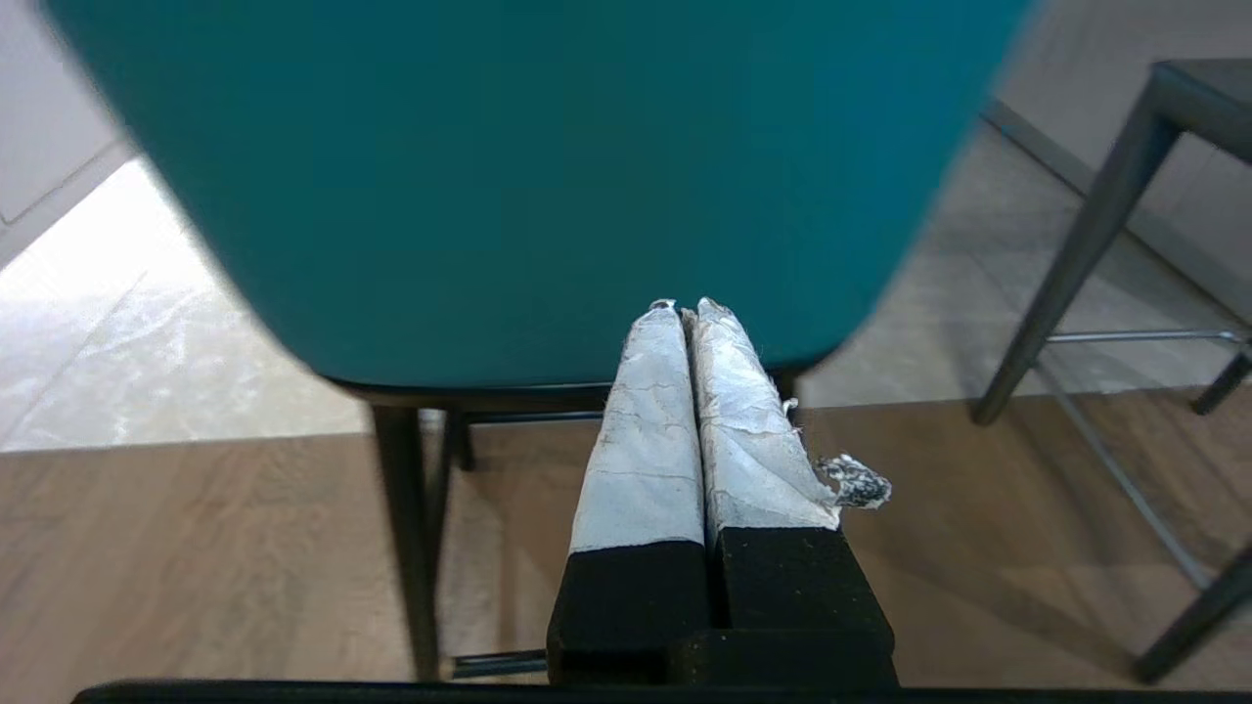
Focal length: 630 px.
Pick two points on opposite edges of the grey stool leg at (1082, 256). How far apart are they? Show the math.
Physical size ~ 49.8 cm
Edges: (992, 421), (1159, 117)
Size in pixels = sqrt((1159 - 992)**2 + (421 - 117)**2) = 347 px
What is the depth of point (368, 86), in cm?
20.3
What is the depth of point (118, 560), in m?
0.87
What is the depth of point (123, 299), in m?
1.29
